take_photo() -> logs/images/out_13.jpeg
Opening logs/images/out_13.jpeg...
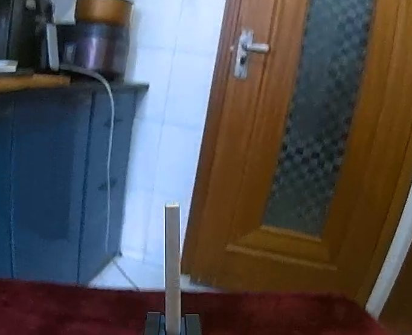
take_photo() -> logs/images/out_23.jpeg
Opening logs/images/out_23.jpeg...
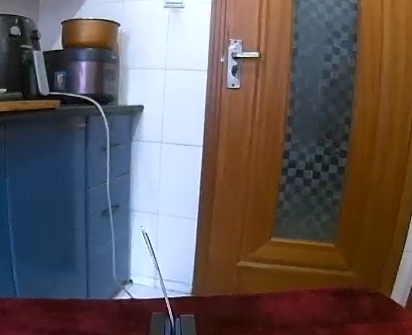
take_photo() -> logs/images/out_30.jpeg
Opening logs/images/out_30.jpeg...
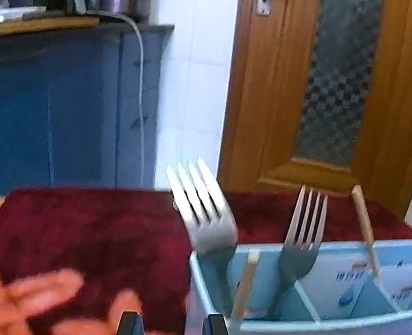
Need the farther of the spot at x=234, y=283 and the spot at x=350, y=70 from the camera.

The spot at x=350, y=70

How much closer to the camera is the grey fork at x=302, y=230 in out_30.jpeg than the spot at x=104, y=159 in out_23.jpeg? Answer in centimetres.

103.7 centimetres

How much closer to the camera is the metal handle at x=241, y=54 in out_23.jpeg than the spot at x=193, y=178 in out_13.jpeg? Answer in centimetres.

25.2 centimetres

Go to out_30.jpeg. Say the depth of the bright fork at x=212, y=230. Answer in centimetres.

19.5 centimetres

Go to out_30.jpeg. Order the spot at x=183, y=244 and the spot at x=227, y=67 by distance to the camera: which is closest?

The spot at x=183, y=244

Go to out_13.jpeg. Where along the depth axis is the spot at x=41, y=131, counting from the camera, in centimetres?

87.5 centimetres

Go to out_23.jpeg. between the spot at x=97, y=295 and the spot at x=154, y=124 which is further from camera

The spot at x=154, y=124

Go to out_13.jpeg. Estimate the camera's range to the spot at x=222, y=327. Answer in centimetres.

39.1 centimetres

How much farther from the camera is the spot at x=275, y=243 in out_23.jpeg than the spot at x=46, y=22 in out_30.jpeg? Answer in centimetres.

68.8 centimetres

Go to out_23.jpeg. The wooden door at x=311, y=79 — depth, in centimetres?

129.2 centimetres

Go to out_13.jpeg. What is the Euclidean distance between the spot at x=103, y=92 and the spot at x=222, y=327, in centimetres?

95.3 centimetres

